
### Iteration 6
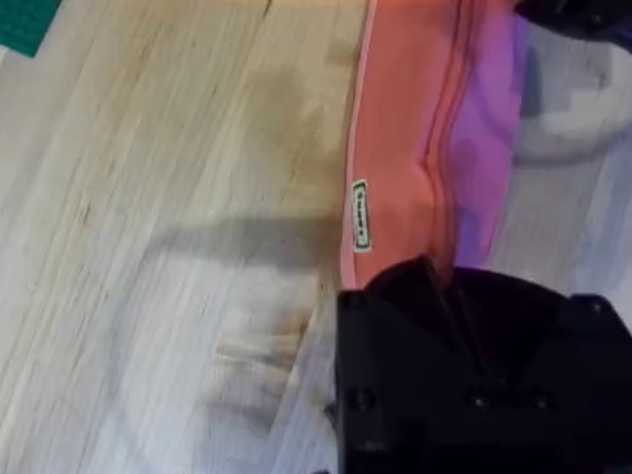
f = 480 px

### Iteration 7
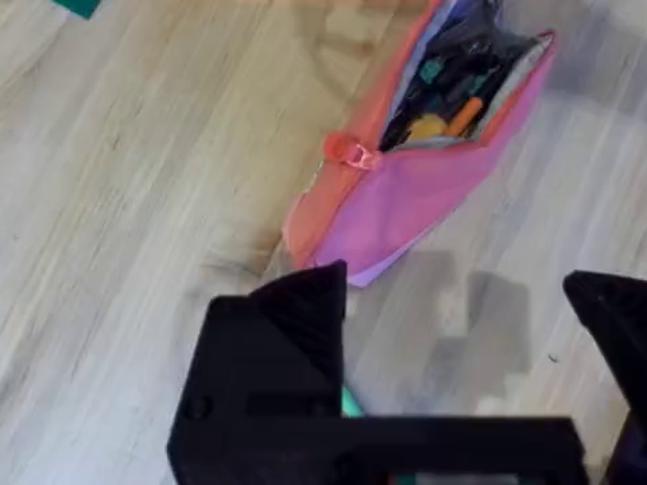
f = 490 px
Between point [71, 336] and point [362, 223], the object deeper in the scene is point [71, 336].
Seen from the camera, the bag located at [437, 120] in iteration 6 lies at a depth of 7.8 in.
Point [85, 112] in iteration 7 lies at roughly 15.2 in from the camera.
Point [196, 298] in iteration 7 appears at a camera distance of 14.4 in.
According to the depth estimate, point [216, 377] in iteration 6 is 11.0 in from the camera.
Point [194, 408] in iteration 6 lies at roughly 10.9 in from the camera.
